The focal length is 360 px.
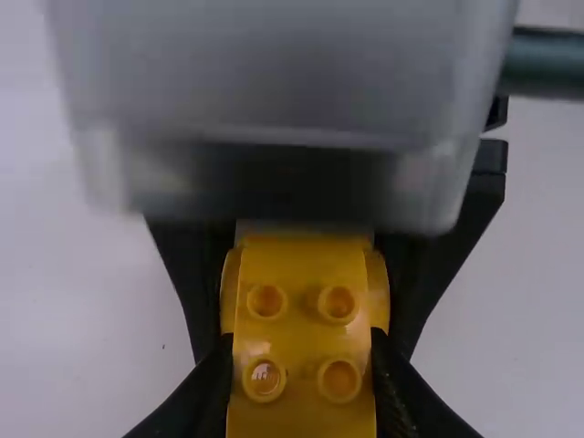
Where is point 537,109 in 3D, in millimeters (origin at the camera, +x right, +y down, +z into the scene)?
(131, -62, 195)

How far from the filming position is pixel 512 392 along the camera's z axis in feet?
0.44

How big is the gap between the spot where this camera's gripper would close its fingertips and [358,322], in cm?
1.9

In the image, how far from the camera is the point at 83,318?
0.467 ft

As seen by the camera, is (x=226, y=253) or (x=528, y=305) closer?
(x=226, y=253)

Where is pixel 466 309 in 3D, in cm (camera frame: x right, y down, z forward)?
(7.0, 3.6, 14.8)

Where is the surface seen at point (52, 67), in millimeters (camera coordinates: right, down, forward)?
(-141, -88, 200)

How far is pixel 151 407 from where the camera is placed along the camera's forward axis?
0.13 meters

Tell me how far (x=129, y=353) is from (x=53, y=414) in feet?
0.10

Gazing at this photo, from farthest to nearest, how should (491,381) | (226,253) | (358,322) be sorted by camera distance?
(491,381)
(226,253)
(358,322)

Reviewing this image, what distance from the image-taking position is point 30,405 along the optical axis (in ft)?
0.42

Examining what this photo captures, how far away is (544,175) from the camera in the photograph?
177 mm

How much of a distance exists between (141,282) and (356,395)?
0.350 feet

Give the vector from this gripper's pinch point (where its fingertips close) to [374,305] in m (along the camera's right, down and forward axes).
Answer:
(0.020, -0.012, 0.002)

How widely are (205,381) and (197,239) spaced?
1.67 inches

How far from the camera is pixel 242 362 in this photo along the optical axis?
8.1cm

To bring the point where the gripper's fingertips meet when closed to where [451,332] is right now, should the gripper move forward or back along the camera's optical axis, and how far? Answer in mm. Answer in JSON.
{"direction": "forward", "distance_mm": 49}

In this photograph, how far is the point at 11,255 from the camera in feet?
0.50

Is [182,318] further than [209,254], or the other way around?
[182,318]

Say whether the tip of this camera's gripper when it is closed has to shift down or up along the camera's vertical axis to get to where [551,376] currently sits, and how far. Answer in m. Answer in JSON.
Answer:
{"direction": "down", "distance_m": 0.026}

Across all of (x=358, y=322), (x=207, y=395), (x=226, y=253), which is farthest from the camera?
(x=226, y=253)

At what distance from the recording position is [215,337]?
0.364ft

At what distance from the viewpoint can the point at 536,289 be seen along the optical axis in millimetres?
152

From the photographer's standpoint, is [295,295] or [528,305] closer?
[295,295]

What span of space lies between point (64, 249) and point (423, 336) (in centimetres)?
15.7

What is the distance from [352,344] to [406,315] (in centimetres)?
3.2

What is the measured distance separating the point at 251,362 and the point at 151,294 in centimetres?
8.4
